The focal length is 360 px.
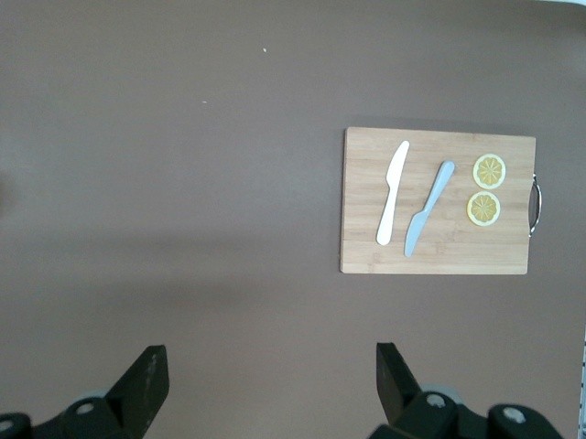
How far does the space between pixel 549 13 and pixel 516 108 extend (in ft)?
0.553

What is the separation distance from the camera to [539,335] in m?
0.632

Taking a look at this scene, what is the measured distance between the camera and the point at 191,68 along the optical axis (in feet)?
1.816

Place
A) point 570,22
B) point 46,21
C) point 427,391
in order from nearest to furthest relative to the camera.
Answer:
point 427,391
point 46,21
point 570,22

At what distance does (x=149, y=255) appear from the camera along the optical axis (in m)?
0.563

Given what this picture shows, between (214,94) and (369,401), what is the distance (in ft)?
1.887

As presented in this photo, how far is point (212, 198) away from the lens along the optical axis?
0.567 metres

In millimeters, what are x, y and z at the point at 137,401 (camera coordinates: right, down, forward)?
(-54, 62, 121)

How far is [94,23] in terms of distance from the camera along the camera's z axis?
0.536 metres

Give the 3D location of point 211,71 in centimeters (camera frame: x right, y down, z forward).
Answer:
(-13.1, -23.6, 55.6)

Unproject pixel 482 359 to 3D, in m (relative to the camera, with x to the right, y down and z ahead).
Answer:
(0.332, 0.247, 0.625)

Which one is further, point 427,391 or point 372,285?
point 372,285

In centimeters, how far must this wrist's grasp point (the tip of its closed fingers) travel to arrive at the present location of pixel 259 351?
45.5

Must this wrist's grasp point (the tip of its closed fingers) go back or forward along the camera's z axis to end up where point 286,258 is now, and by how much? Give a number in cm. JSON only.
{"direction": "forward", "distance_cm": 41.9}

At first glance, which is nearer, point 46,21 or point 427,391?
point 427,391

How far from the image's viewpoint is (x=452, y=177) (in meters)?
0.586

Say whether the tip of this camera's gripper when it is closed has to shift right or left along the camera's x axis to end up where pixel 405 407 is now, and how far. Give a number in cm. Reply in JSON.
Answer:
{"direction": "right", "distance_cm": 4.5}

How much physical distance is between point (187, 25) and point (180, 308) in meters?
0.449

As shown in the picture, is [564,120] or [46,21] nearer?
[46,21]

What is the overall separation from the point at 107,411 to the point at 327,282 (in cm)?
50.3

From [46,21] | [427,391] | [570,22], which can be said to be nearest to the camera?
[427,391]

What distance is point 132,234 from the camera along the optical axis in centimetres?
55.9

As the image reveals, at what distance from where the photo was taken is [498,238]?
0.600m

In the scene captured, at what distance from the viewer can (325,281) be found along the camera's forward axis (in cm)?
59.1

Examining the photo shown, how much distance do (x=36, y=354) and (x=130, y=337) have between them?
5.77 inches

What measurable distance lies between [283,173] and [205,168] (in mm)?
124

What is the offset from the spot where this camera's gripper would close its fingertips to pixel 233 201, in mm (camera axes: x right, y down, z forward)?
(-88, -91, 407)
